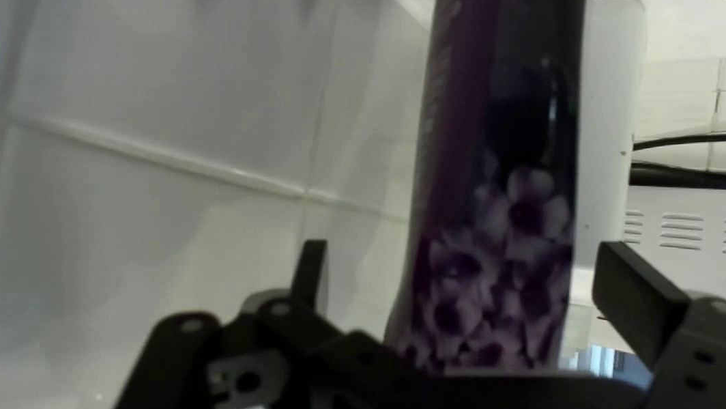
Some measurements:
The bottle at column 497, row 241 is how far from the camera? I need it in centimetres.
13.0 cm

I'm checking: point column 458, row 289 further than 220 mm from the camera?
No

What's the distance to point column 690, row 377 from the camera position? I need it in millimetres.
85 mm

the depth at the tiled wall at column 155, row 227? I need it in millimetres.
154 mm

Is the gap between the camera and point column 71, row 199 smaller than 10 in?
Yes

